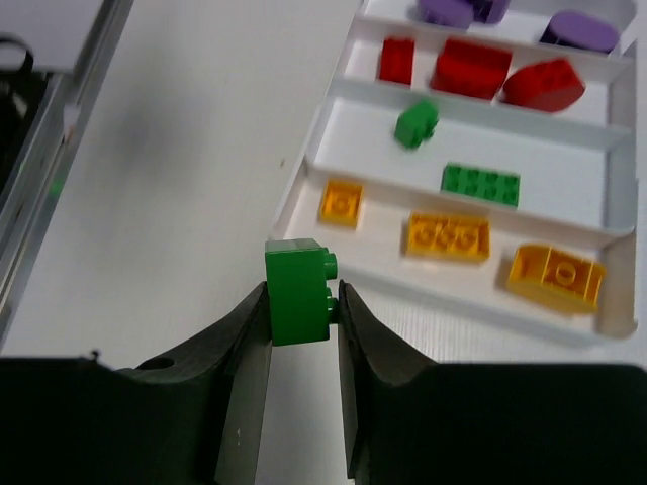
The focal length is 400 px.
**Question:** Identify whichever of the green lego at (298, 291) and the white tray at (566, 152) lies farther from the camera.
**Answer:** white tray

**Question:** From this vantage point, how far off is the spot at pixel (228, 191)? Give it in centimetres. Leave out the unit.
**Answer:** 36.6

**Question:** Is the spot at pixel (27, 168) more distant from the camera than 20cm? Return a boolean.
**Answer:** true

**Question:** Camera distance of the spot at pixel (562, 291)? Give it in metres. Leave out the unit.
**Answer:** 0.276

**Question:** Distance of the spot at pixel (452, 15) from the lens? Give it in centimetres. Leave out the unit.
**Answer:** 38.8

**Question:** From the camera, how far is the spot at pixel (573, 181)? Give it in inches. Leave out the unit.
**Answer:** 13.7

